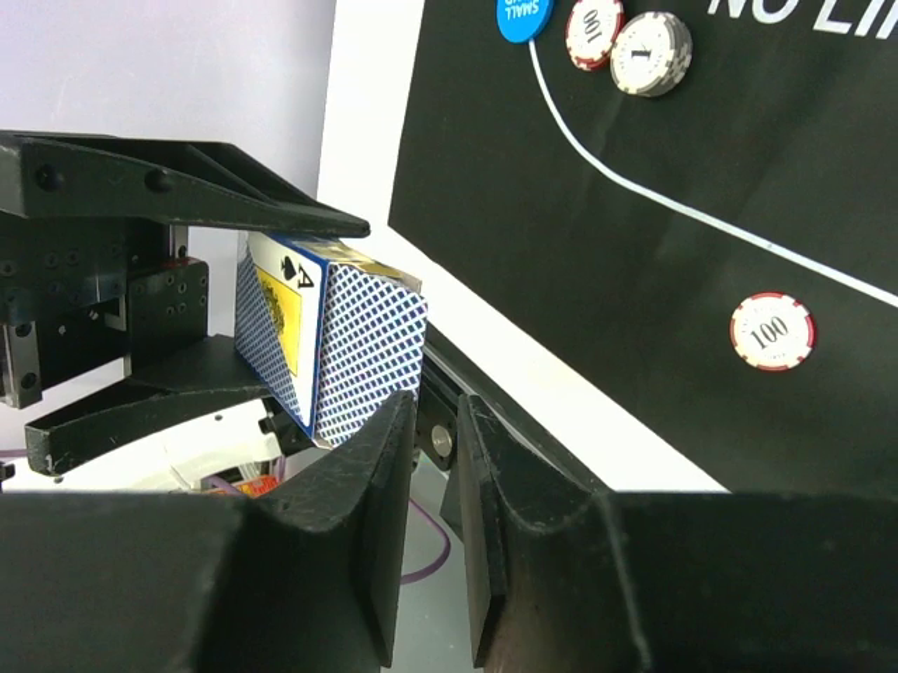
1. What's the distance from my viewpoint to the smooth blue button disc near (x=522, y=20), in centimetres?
Somewhere near 37.2 cm.
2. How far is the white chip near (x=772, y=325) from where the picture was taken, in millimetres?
That's 274 mm.
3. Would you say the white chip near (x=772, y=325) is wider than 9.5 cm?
no
